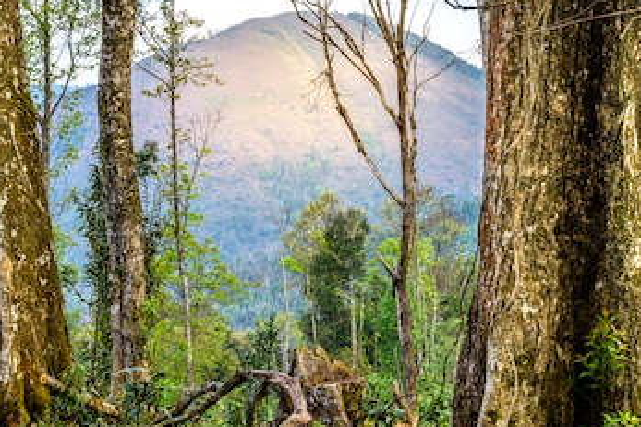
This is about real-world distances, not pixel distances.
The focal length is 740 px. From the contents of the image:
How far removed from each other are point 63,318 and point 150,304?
3499 mm

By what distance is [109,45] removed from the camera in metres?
9.42

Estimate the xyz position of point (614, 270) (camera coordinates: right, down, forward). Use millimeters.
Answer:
(1238, 244, 3151)

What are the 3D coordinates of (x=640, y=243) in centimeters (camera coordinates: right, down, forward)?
(136, 13, 319)

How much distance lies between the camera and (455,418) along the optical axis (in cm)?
341

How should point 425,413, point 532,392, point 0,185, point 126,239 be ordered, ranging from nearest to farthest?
point 532,392 → point 0,185 → point 126,239 → point 425,413

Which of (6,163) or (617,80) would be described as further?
(6,163)

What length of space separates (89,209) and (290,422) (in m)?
11.1

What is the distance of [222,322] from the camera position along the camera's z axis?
32619mm

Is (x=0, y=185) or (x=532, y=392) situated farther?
(x=0, y=185)

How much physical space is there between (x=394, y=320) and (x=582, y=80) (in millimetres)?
31470

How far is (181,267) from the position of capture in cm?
2075

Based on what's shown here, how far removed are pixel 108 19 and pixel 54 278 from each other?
4.60 meters

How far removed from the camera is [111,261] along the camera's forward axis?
366 inches

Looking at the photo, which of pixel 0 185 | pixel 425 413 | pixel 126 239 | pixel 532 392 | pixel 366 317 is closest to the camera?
pixel 532 392

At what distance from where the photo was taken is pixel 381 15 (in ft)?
34.4

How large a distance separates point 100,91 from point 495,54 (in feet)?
23.5

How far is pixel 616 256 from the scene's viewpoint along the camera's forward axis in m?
3.16

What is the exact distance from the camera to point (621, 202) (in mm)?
3193

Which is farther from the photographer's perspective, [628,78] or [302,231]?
[302,231]

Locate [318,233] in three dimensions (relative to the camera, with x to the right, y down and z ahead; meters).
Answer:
(-0.12, 1.18, 41.79)

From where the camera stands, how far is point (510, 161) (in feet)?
10.8

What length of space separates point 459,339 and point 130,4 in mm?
7736
